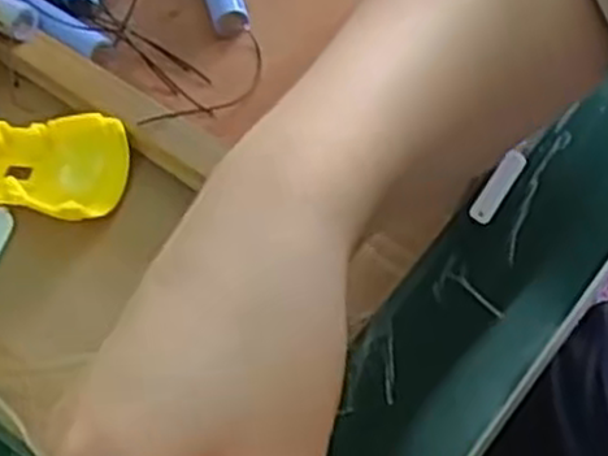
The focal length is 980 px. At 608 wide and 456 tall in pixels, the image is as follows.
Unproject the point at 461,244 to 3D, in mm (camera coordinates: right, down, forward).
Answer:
(71, 8, 433)

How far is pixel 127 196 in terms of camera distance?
457mm

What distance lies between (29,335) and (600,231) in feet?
0.836

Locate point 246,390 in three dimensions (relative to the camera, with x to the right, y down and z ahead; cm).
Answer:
(-1.4, 4.1, 25.1)

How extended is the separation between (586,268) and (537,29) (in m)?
0.118

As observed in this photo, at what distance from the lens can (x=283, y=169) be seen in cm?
27.6

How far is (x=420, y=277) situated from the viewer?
0.428m

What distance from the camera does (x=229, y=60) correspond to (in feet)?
1.626

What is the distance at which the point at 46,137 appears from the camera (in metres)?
0.468

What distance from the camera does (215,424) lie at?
0.248 meters

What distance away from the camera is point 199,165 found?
45.0cm

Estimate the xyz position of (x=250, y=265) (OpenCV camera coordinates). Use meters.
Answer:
(-0.014, 0.010, 0.255)

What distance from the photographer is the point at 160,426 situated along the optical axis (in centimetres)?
24.5

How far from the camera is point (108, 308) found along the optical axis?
1.426 feet
